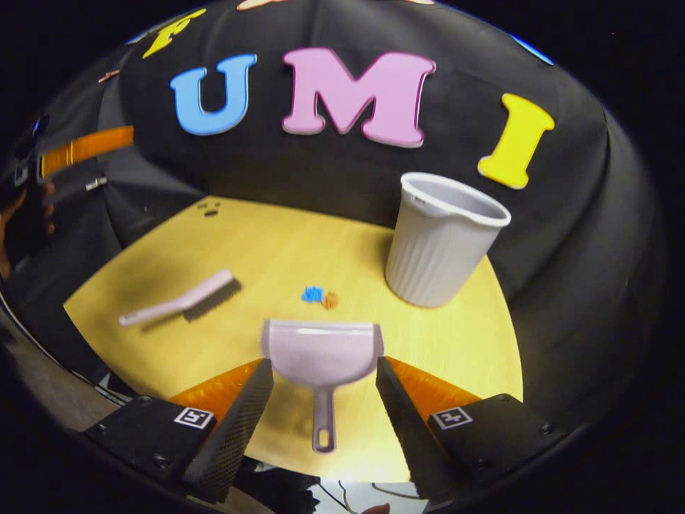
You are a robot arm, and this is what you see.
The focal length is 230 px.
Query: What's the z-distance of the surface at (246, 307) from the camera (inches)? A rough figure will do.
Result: Estimated at 16in.
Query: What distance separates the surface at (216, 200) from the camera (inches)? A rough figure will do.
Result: Roughly 28in.
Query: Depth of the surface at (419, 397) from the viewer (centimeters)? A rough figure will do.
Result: 8cm, roughly.
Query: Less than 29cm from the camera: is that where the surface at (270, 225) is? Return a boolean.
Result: False
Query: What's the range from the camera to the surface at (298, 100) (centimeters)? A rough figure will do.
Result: It's about 39cm away.
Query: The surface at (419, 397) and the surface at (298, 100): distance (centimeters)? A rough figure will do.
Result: Somewhere around 58cm.
